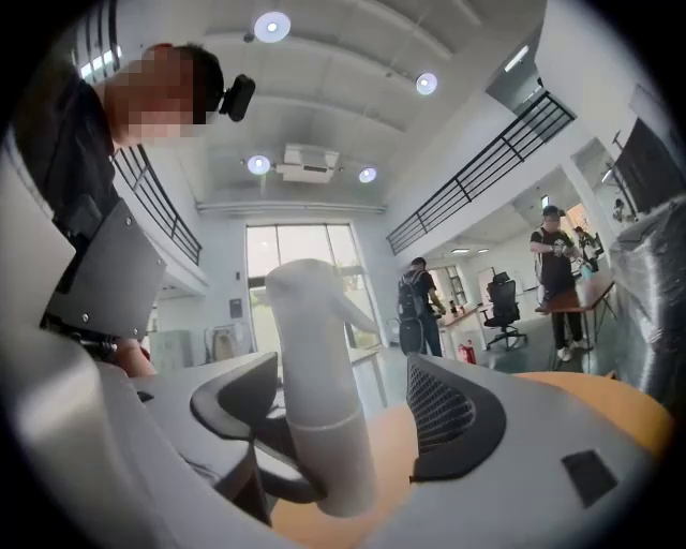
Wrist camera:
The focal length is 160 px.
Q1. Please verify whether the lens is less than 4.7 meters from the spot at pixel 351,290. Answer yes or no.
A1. no

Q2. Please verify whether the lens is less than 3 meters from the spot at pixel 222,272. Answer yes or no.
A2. no

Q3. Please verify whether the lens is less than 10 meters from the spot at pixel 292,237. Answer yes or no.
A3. yes

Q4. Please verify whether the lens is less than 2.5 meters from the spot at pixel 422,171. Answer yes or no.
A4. no

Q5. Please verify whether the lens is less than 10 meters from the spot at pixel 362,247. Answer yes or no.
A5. yes

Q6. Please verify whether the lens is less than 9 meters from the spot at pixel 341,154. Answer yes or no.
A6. yes

